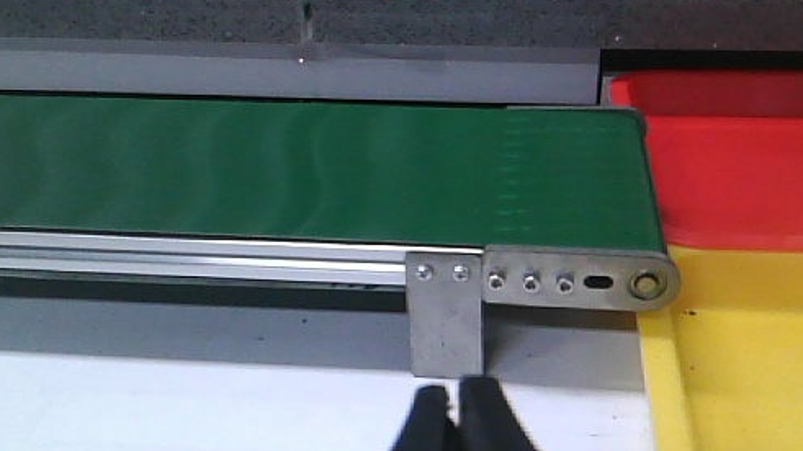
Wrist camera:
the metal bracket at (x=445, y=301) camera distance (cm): 35
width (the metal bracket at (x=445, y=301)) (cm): 3
